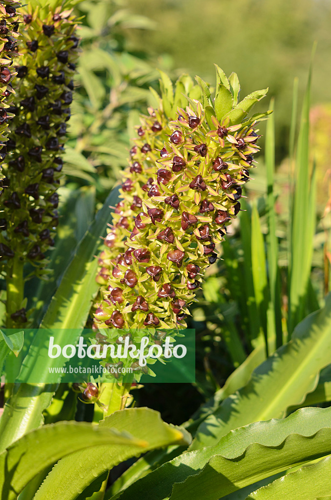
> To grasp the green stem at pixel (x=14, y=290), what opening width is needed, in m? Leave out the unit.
0.013
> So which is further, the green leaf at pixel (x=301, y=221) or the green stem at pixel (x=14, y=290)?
green leaf
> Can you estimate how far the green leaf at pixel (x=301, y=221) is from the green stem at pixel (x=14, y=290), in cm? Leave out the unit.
28.5
